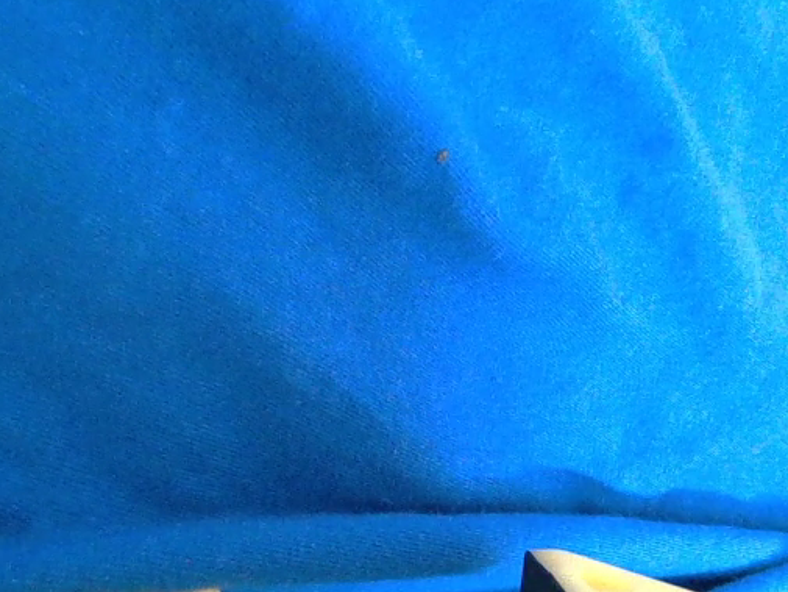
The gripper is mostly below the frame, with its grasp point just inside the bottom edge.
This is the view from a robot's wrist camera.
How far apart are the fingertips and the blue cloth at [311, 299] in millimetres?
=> 44
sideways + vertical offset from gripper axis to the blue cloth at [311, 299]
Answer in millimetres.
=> 7 left, then 42 up
